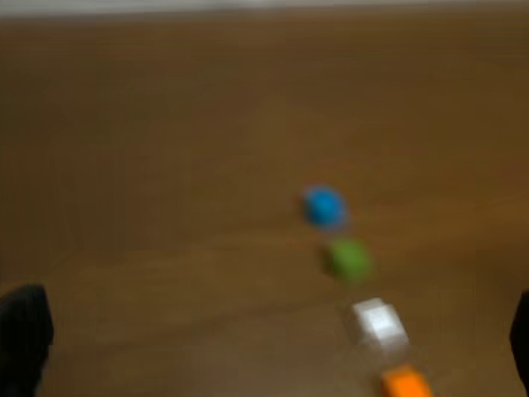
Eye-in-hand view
Measured against the claw, the orange cube lies right.
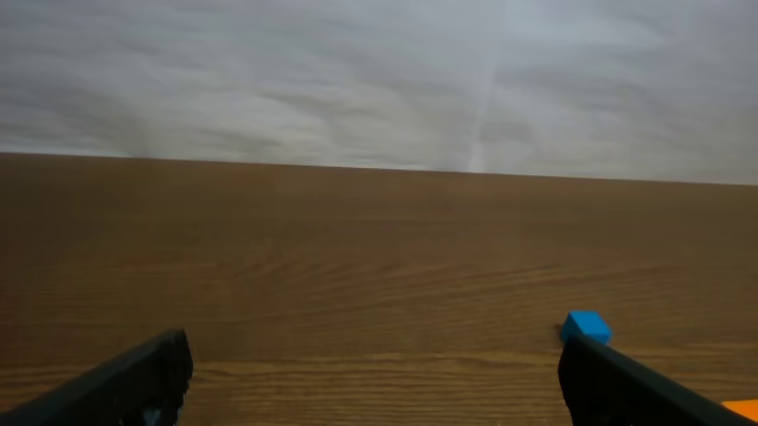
Measured against the claw, the small blue cube lies right.
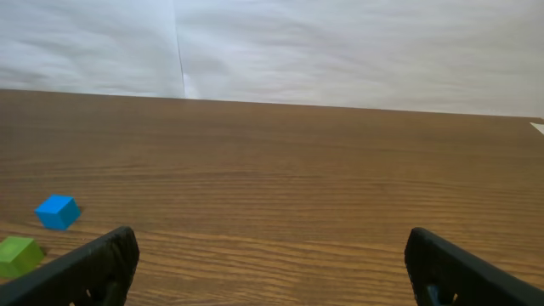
Measured against the claw, the blue cube near <57, 212> lies left.
